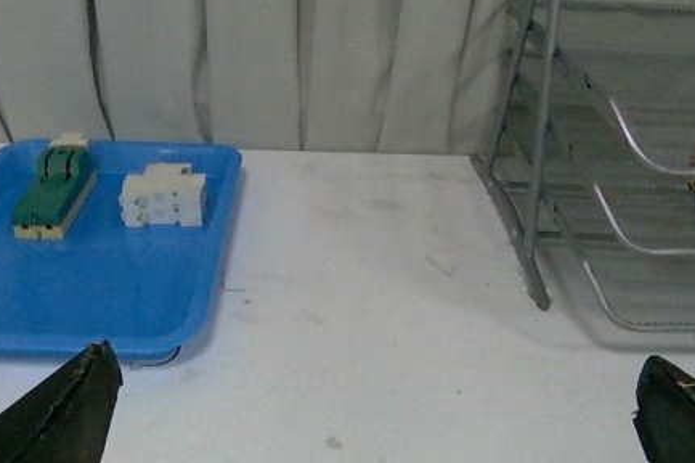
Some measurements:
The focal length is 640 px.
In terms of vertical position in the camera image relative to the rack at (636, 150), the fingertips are further down.
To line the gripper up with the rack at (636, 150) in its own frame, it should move 18.8 cm right and 8.8 cm down.
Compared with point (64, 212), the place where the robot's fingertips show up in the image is lower.
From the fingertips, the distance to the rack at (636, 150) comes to 34.4 cm.
